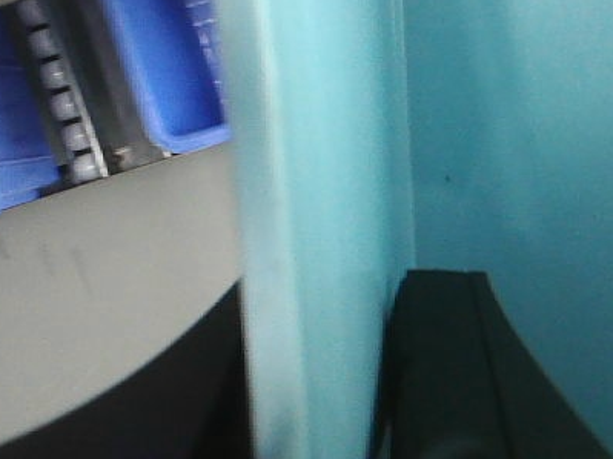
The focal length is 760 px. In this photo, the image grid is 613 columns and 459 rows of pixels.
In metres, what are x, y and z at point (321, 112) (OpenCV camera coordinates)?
(0.002, -0.014, 0.088)

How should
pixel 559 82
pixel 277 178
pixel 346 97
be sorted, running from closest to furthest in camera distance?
pixel 277 178, pixel 346 97, pixel 559 82

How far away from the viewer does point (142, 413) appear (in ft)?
0.25

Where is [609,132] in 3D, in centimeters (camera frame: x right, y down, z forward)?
(6.2, -2.0, 15.0)

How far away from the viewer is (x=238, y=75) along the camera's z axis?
0.236ft

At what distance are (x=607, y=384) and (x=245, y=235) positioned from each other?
11.4 cm

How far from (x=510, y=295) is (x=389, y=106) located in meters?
0.05

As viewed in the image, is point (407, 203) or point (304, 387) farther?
point (407, 203)

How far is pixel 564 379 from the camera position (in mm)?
162

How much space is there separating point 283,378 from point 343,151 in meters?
0.04

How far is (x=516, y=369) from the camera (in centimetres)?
8.8

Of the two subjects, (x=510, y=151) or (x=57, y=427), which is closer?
(x=57, y=427)

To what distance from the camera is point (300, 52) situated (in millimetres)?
80

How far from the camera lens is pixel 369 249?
107 mm

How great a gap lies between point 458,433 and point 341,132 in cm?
4.1

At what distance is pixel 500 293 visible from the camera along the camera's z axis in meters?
0.16

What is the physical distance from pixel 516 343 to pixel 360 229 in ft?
0.08

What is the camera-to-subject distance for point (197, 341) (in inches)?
3.56

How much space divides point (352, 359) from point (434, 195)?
0.263 feet

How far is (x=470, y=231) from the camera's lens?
16.0cm

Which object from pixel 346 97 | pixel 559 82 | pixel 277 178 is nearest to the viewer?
pixel 277 178

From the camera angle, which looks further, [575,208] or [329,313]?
[575,208]

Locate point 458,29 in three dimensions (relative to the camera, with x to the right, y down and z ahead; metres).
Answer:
(0.031, -0.041, 0.151)
